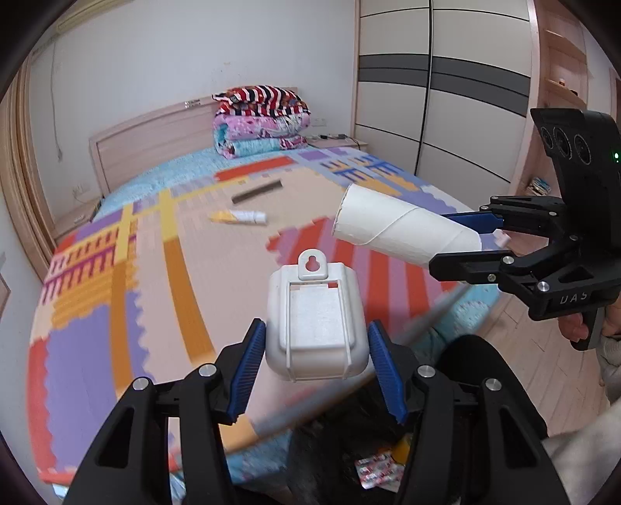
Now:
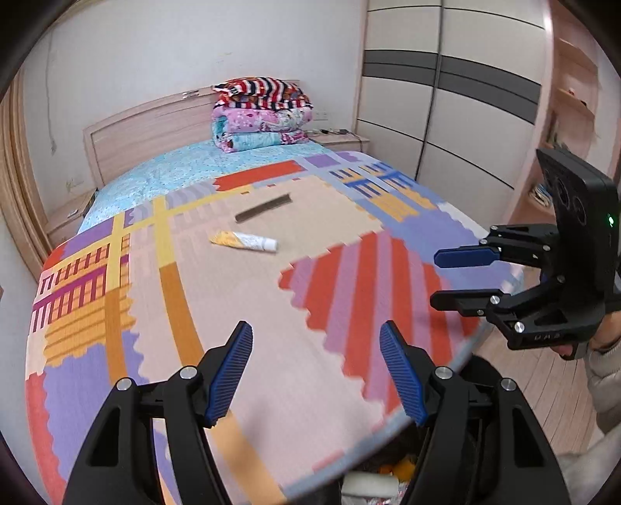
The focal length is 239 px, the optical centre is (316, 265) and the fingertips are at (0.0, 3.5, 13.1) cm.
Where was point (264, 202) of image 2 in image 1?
[258, 187]
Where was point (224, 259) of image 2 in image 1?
[221, 232]
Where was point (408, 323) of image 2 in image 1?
[385, 282]
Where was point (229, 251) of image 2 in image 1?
[225, 226]
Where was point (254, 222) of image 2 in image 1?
[248, 203]
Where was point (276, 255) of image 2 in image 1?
[266, 227]
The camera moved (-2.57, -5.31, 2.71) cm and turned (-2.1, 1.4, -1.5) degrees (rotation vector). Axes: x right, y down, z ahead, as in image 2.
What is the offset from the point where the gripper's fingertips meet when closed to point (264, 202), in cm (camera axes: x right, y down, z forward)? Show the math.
Same point in image 1: (258, 187)
Lens distortion: too large to triangulate
Estimated depth ≈ 34.1 cm
Right of the camera ≈ -7.7 cm
Down from the camera ≈ -9.3 cm
From the fingertips = (right, down, depth) - fingertips = (-7.7, -9.3, 34.1) - (0.0, 3.5, 13.1) = (-7.7, -12.8, 21.0) cm
Between the fingers? no
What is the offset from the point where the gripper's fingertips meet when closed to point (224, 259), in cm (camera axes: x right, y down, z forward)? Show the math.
Same point in image 1: (221, 232)
Lens distortion: too large to triangulate
Estimated depth ≈ 27.2 cm
Right of the camera ≈ -11.1 cm
Down from the camera ≈ -0.7 cm
From the fingertips = (right, down, depth) - fingertips = (-11.1, -0.7, 27.2) - (0.0, 3.5, 13.1) = (-11.1, -4.2, 14.1) cm
Between the fingers? no
